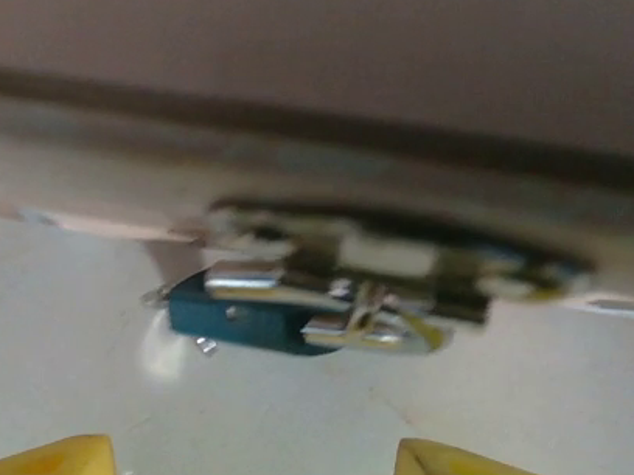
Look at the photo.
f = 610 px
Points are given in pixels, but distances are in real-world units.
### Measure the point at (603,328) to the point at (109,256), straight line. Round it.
About 9 centimetres, straight-line.

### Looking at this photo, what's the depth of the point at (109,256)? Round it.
Close to 12 centimetres.

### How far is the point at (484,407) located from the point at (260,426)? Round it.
Straight line: 4 centimetres.

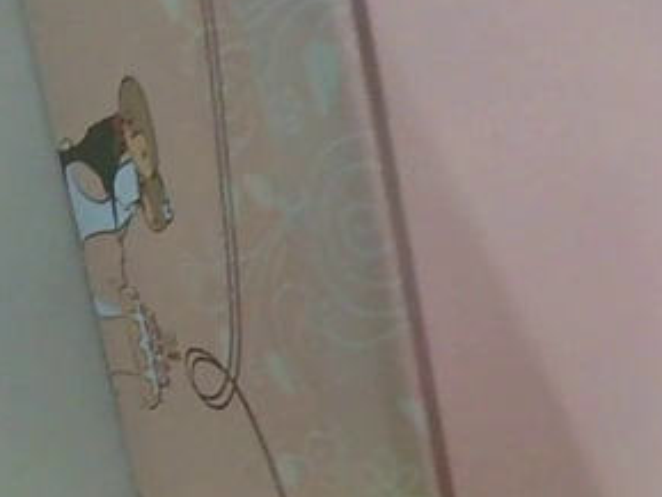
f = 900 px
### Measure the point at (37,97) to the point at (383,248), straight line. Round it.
About 9 centimetres, straight-line.

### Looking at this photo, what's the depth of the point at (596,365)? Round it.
Close to 9 centimetres.

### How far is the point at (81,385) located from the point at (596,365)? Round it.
Straight line: 9 centimetres.

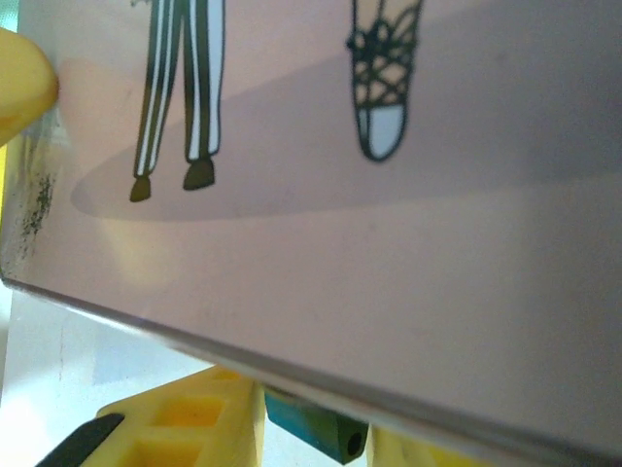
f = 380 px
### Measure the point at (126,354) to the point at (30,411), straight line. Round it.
About 23 centimetres, straight-line.

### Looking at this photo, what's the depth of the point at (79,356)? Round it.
Close to 29 centimetres.

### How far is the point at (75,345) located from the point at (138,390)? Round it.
Straight line: 11 centimetres.

